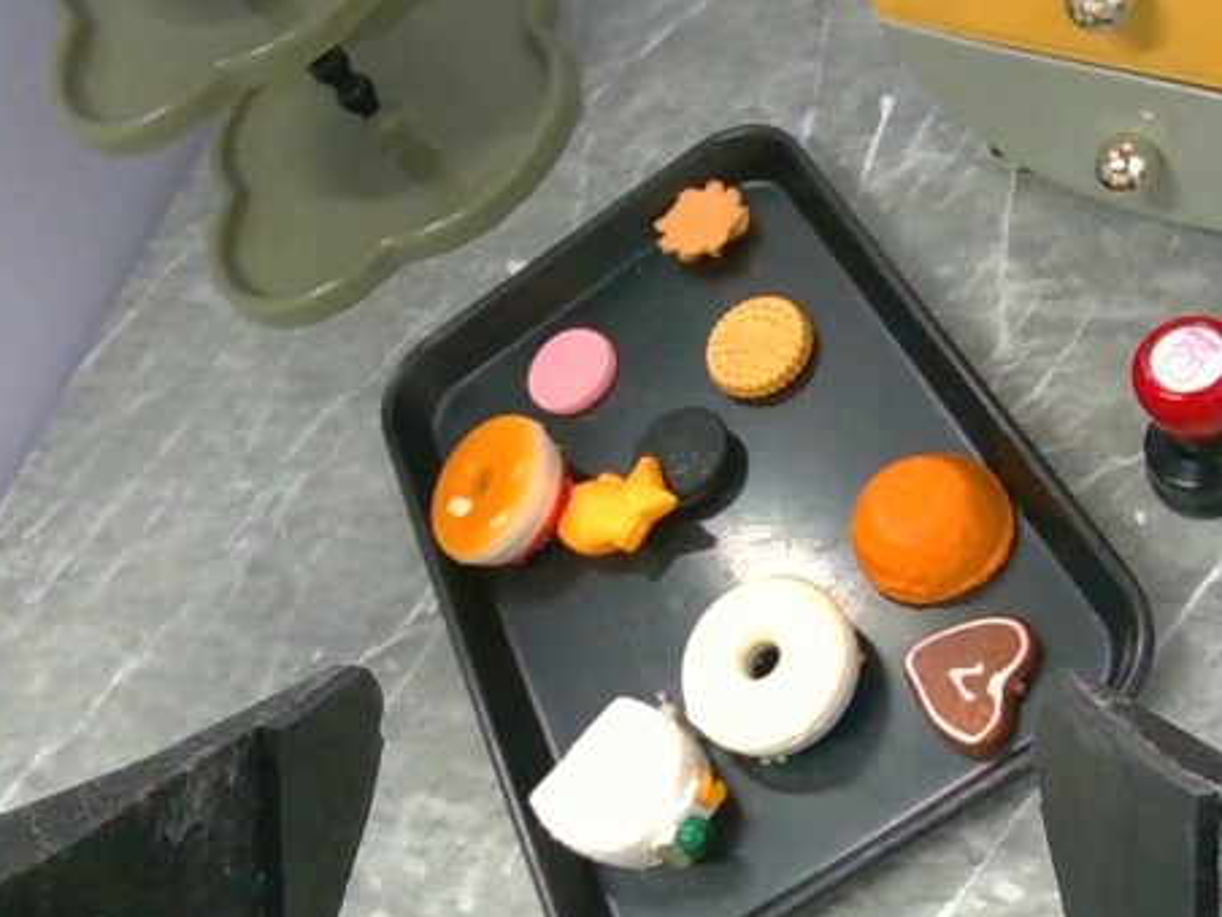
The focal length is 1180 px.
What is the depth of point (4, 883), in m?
0.079
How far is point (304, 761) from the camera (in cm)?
12.5
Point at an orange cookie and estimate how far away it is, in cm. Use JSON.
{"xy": [763, 336], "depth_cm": 51.3}
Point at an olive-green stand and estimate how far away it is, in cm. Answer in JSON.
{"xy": [371, 60], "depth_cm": 72.7}
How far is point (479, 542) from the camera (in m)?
0.502
